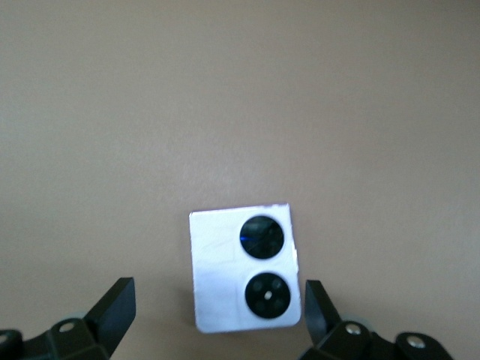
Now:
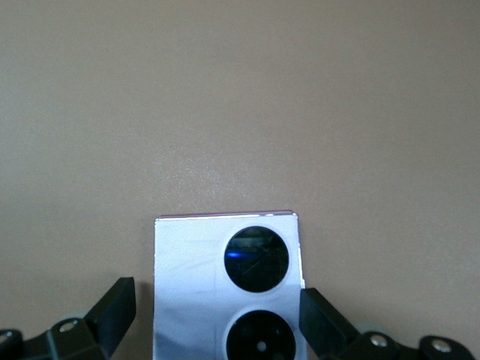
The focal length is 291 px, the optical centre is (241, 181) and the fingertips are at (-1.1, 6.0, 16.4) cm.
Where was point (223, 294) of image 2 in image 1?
[240, 262]
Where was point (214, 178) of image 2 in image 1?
[227, 181]
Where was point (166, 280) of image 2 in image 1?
[200, 255]
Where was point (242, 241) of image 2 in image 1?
[251, 225]
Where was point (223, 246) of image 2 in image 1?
[238, 229]
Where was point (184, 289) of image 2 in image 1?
[213, 260]
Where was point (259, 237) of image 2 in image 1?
[263, 222]
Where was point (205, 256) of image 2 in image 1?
[226, 237]
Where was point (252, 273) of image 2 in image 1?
[259, 247]
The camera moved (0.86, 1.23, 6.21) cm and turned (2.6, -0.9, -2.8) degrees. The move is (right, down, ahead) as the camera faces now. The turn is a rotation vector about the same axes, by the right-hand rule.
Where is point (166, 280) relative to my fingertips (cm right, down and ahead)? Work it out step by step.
Same point in image 1: (200, 255)
Lens distortion: small
Without the rotation = (200, 255) rotated by (-2.6, 0.9, 2.8) degrees = (200, 267)
Parallax in x = 200 - 166 = 34 px
Pixels from centre = 200 - 241 = -41 px
Depth = (focal length * move right - pixels from centre * move ahead) / parallax = (291 * 0.86 - (-41) * 6.21) / 34 = (250.26 - (-254.61)) / 34 = 504.87 / 34 = 14.8 cm
Right of the camera = (x - centre x) * depth / focal length = (166 - 241) * 14.8 / 291 = -3.8 cm
Down from the camera = (y - centre y) * depth / focal length = (280 - 181) * 14.8 / 291 = 5.0 cm
From the fingertips = (right, down, depth) - fingertips = (-3.8, 5.0, 14.8) - (-1.1, 6.0, 16.4) = (-2.7, -1.0, -1.6) cm
Is that point where the fingertips would close? maybe
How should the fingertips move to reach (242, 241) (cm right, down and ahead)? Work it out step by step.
Same point in image 1: (251, 225)
Lens distortion: small
Without the rotation = (251, 225) rotated by (-2.6, 0.9, 2.8) degrees = (253, 239)
Parallax in x = 253 - 242 = 11 px
Pixels from centre = 253 - 241 = 12 px
Depth = (focal length * move right - pixels from centre * move ahead) / parallax = (291 * 0.86 - 12 * 6.21) / 11 = (250.26 - 74.52) / 11 = 175.74 / 11 = 16.0 cm
Right of the camera = (x - centre x) * depth / focal length = (242 - 241) * 16.0 / 291 = 0.1 cm
Down from the camera = (y - centre y) * depth / focal length = (241 - 181) * 16.0 / 291 = 3.3 cm
From the fingertips = (right, down, depth) - fingertips = (0.1, 3.3, 16.0) - (-1.1, 6.0, 16.4) = (1.2, -2.7, -0.4) cm
Is that point where the fingertips would close? no
